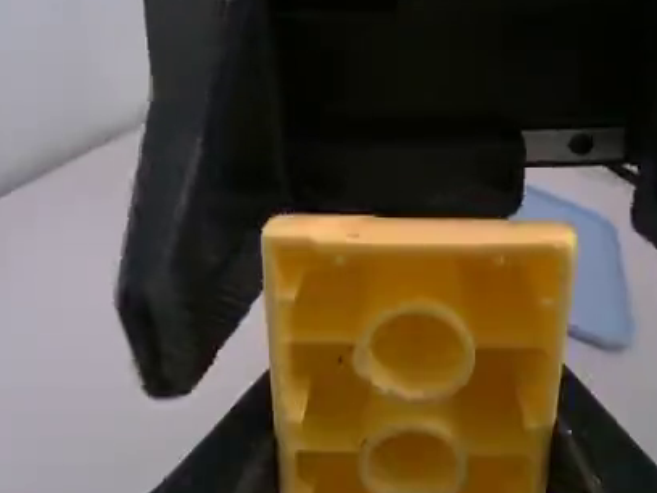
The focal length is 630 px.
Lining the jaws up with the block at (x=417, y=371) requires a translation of 0 cm right and 2 cm up.
